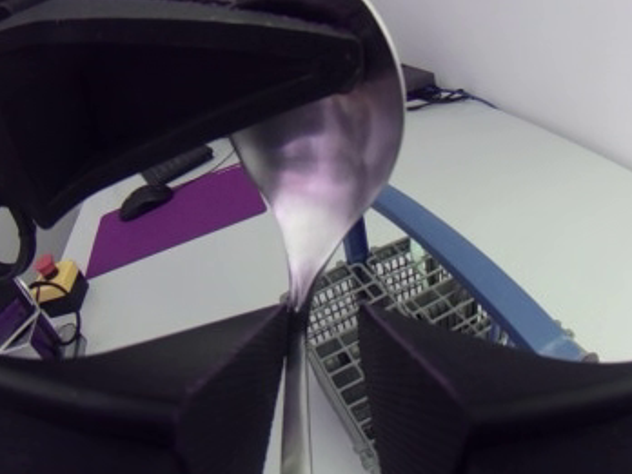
Q: What's the depth to pixel (184, 4)? (Unit: centimetres) Reply in plain English.
A: From the lens, pixel (184, 4) is about 7.0 centimetres away.
Q: Work out how far pixel (405, 55) is from the camera's viewpoint. (Unit: centimetres) Reply in plain English.
A: Along the camera's viewing axis, pixel (405, 55) is 114.3 centimetres out.
Q: Checking: how far is pixel (229, 287) from pixel (405, 55)? (Unit: centimetres) Reply in plain English.
A: In the real scene, pixel (229, 287) and pixel (405, 55) are separated by 94.0 centimetres, point to point.
Q: Give the depth of pixel (82, 91) relative to the camera. (Unit: centimetres) Reply in plain English.
A: From where the picture was taken, pixel (82, 91) is about 8.1 centimetres away.
Q: What depth does the camera see pixel (229, 287) at? (Unit: centimetres) Reply in plain English.
A: From the viewpoint of this photo, pixel (229, 287) is 54.8 centimetres away.
Q: How far off is pixel (271, 300) from whoever took this picture? (Unit: centimetres) Reply in plain English.
A: Pixel (271, 300) sits 51.0 centimetres from the camera.
